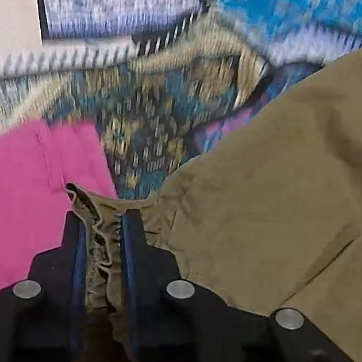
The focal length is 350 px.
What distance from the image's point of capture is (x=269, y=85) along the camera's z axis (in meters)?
0.21

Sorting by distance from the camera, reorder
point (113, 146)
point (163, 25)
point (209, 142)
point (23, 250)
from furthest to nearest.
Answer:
point (163, 25), point (113, 146), point (209, 142), point (23, 250)

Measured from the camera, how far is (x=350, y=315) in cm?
15.0

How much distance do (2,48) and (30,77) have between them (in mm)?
42

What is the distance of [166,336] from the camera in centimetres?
7.2

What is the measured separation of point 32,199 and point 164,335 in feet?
0.51

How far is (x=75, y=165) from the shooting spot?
0.710ft

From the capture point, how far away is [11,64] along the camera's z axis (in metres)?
0.27

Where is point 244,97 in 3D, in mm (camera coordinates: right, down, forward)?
(41, -51, 218)

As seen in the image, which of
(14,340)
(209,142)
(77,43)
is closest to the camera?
(14,340)

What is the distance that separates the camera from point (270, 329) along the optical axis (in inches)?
2.93

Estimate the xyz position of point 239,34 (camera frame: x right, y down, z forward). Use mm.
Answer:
(49, -110, 252)

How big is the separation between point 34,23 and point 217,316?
0.31 m

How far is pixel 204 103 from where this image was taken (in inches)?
9.06

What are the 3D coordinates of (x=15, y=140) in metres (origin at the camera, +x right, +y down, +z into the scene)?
(-0.111, -0.026, 0.219)

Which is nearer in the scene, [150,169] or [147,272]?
[147,272]

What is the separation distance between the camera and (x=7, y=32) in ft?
0.89

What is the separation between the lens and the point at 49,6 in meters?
0.29

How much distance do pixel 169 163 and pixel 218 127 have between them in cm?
3.9

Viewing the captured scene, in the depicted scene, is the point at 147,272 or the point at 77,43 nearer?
the point at 147,272

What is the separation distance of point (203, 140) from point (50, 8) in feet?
0.70

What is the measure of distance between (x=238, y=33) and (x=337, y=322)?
0.21 meters
